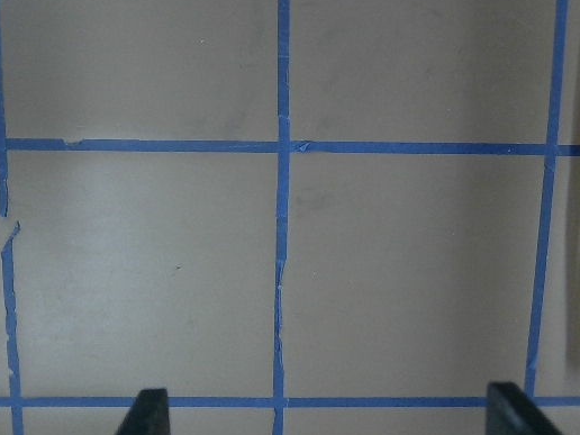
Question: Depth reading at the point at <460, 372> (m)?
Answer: 0.500

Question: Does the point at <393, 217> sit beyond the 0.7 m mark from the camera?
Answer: no

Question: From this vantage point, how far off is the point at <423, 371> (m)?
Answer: 0.499

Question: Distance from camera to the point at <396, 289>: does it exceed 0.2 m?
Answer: yes

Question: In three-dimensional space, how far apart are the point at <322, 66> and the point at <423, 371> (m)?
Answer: 0.297

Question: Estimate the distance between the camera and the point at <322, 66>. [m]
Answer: 0.448

